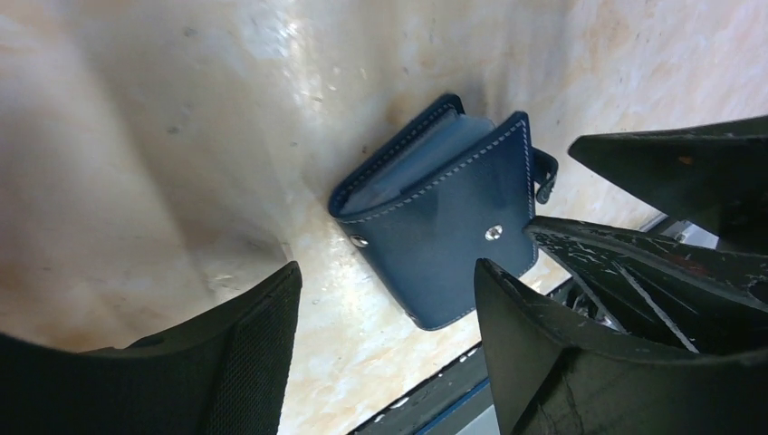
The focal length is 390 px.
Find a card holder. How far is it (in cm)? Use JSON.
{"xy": [433, 208], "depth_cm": 14.8}
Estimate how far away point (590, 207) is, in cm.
29.5
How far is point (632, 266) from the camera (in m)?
0.14
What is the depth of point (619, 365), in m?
0.06
